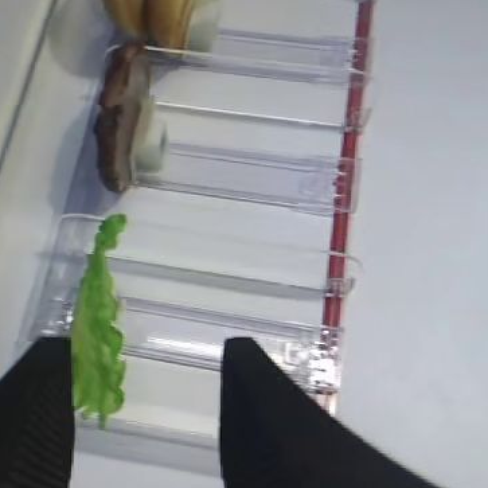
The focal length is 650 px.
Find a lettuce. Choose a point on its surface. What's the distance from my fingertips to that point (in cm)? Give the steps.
Where the fingertips would meet: pixel (149, 369), depth ~ 12.2 cm
Lettuce: pixel (96, 336), depth ~ 32.2 cm
Ahead = object depth - fingertip depth = 32.2 - 12.2 = 20.0 cm
Right of the fingertips ~ -2.7 cm
Down from the fingertips ~ 2.5 cm
Distance = sqrt(ahead**2 + right**2 + down**2) = sqrt(20.0**2 + (-2.7)**2 + 2.5**2) = 20.3 cm
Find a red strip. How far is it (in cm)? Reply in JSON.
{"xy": [331, 319], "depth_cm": 40.0}
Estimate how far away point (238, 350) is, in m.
0.111
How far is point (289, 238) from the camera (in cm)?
42.2
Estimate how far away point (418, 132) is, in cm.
44.8
